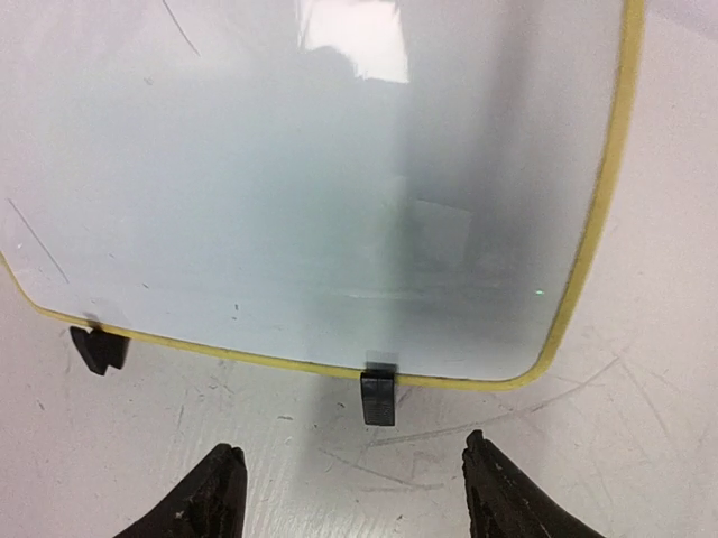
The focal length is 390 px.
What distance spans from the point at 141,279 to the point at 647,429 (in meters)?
0.259

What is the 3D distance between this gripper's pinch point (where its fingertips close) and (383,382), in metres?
0.060

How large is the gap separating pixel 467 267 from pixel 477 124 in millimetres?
46

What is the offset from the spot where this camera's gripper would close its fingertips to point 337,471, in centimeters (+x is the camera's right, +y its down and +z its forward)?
(-0.9, 4.5, 7.4)

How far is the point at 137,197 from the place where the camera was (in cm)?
12.6

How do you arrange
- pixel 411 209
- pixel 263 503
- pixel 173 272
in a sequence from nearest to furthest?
1. pixel 411 209
2. pixel 173 272
3. pixel 263 503

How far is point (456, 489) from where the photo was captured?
0.157 meters

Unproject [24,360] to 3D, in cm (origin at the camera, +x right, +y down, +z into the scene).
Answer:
(-24.1, 6.7, 20.9)

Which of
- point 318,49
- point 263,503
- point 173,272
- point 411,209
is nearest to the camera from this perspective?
point 318,49

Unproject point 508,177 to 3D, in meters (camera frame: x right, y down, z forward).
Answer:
(0.045, -0.026, 0.101)

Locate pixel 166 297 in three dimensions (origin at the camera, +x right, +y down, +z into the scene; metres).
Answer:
(-0.079, 0.012, 0.152)

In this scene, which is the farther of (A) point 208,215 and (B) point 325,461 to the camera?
(B) point 325,461

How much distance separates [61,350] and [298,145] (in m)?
0.227

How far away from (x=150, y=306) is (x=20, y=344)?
174mm

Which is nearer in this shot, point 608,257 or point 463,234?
point 463,234

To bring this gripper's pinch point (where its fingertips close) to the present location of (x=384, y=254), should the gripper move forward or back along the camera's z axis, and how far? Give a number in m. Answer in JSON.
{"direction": "forward", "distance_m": 0.029}

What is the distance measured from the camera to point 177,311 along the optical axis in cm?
15.6

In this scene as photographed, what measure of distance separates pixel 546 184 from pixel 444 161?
0.102 feet

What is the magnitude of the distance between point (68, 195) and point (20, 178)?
0.115 feet

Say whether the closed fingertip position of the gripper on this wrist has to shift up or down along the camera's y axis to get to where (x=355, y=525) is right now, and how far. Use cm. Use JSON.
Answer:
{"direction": "down", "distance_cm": 7.0}

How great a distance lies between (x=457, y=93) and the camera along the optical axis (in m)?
0.091

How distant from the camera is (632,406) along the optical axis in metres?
0.156

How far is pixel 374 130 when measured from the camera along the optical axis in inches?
3.96

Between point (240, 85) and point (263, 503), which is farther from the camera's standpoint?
point (263, 503)

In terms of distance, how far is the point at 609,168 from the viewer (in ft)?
0.301

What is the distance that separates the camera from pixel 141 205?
0.127 metres

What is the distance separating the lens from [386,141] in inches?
4.01
